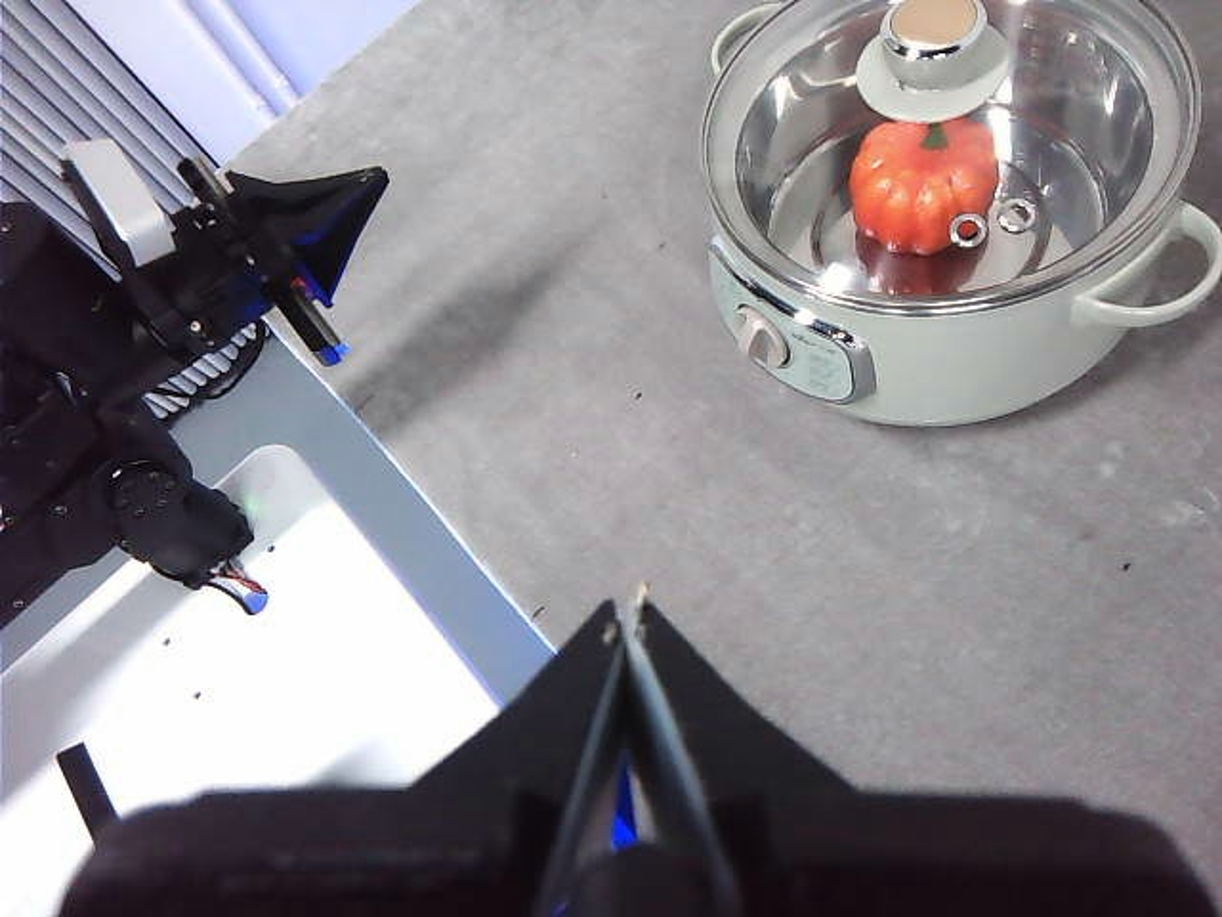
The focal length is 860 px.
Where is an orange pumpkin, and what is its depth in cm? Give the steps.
Pixel: (923, 176)
Edges: (850, 191), (997, 183)
Apparent size = sqrt((997 - 850)^2 + (191 - 183)^2) = 147 px
Physical size ≈ 7.9 cm
Depth = focal length * physical size / apparent size = 860 * 7.9 / 147 = 46.2 cm
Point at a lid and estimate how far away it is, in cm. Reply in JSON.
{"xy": [1072, 96], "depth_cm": 48.0}
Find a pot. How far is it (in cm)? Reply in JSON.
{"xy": [961, 335], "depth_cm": 41.0}
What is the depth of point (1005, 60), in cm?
40.9
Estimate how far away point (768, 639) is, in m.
0.487
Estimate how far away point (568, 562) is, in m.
0.537
